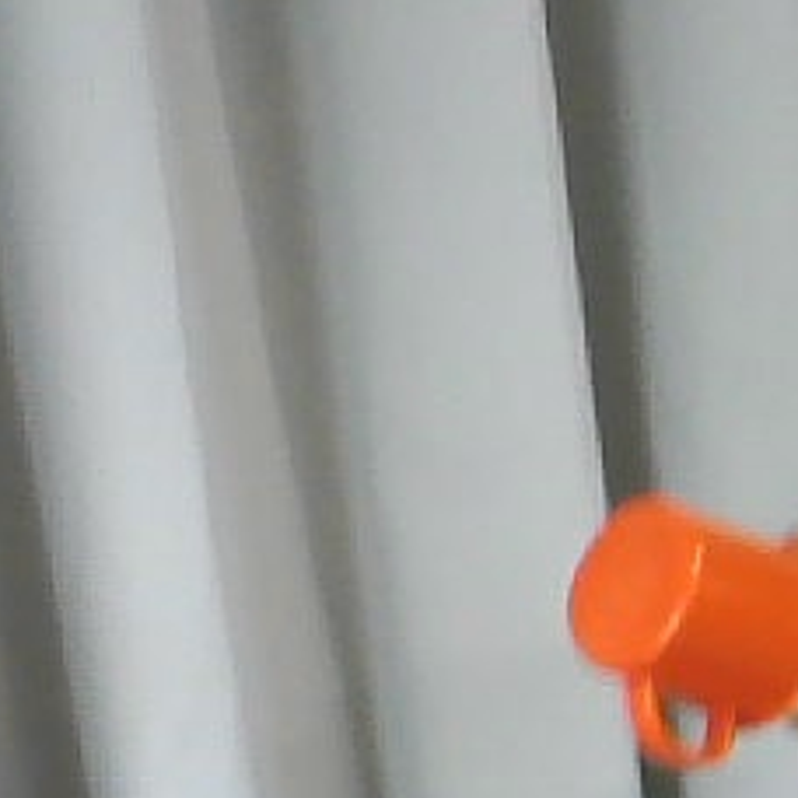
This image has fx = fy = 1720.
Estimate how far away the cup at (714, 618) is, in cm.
60.4
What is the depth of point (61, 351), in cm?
64.0
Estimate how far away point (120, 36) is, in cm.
61.3
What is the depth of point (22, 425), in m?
0.659
